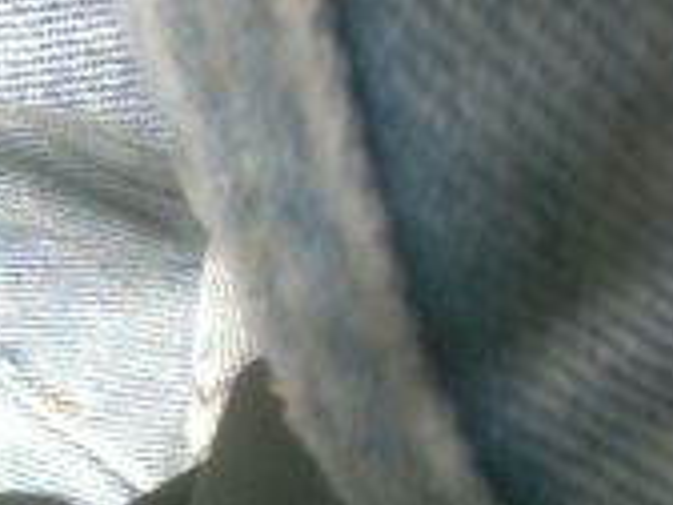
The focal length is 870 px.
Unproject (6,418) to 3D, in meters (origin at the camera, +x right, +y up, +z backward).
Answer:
(-0.046, -0.023, -0.129)

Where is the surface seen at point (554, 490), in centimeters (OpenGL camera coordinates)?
(1.6, -1.7, -6.2)

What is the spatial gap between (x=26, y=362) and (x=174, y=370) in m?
0.022

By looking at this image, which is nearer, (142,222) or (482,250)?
(482,250)

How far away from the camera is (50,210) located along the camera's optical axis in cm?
12.4

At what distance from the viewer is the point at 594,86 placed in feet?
0.170

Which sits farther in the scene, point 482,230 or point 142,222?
point 142,222

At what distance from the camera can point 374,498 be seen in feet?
0.219

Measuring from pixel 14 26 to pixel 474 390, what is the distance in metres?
0.070

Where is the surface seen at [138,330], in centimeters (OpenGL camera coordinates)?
(-2.8, -1.1, -12.8)

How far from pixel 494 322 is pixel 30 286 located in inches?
3.47

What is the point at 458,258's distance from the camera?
58mm

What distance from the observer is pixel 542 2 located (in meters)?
0.050

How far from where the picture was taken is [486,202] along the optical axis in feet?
0.184

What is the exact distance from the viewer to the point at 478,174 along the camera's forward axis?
2.18 inches

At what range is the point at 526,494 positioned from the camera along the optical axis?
6.3 cm

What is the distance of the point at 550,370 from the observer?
0.060 metres

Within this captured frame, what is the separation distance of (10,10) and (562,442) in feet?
0.253

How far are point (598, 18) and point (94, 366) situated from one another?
9.8cm
